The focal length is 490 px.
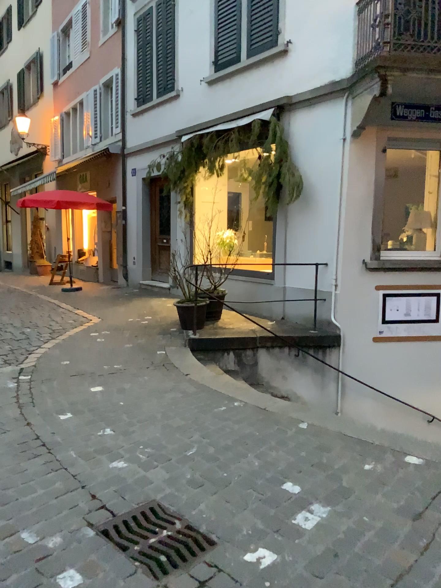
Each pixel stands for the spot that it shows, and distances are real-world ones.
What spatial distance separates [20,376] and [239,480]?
2594 millimetres

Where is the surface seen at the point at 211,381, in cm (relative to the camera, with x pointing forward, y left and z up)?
(442, 7, -85)

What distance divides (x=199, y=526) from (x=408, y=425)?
5.58 feet

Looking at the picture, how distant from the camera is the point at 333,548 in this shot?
7.11 feet

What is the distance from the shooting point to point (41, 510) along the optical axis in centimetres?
242

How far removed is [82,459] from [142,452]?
0.36 m

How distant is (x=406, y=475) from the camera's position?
2.73 meters

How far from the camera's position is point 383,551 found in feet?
7.00

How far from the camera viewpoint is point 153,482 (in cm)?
271

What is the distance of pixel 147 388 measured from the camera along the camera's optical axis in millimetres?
4195

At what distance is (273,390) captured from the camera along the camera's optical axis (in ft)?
13.7

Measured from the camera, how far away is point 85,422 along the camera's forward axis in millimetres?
3467

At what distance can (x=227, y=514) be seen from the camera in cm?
244

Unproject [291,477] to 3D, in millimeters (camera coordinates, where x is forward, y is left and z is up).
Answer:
(2738, -406, -1071)

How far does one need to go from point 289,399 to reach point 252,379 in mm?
597

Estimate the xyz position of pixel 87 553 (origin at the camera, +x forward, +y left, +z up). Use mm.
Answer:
(2127, 579, -1164)
